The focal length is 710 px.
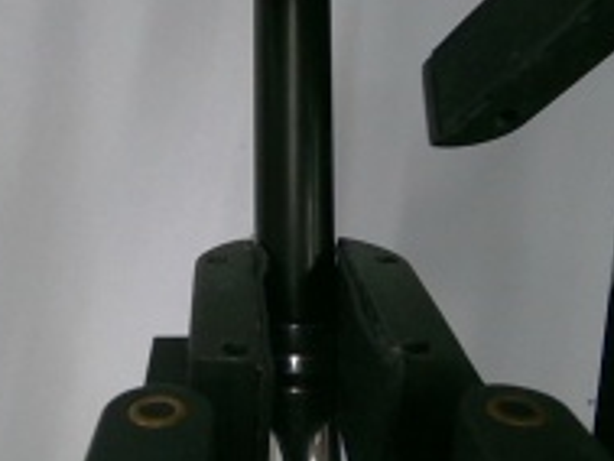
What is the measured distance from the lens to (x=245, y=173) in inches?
7.86

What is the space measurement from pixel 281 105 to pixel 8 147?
126 mm

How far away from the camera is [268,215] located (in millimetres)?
91

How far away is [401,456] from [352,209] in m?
0.131

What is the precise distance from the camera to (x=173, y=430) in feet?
0.215

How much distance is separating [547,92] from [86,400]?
0.135 metres

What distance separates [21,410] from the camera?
17.7 centimetres

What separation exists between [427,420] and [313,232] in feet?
0.091

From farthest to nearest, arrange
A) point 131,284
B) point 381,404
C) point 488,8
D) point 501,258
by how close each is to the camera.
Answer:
point 501,258
point 131,284
point 488,8
point 381,404

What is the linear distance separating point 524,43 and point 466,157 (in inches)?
4.13

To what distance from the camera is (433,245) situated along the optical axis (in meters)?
0.206

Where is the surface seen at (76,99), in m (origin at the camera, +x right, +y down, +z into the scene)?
(-0.065, -0.037, 0.195)

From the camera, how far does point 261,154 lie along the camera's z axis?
9.2 centimetres

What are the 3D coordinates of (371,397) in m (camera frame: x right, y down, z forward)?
(0.007, 0.019, 0.079)

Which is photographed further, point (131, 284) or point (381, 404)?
point (131, 284)

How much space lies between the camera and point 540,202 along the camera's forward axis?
0.214 metres

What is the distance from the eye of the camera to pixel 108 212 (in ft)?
0.626

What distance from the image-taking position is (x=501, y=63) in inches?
4.38

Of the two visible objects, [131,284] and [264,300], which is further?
[131,284]

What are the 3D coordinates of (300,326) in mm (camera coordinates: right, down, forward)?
(-1, 12, 90)

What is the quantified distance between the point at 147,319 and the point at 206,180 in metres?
0.042

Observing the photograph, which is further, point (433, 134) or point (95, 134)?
point (95, 134)

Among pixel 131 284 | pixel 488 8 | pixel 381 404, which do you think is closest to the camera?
pixel 381 404
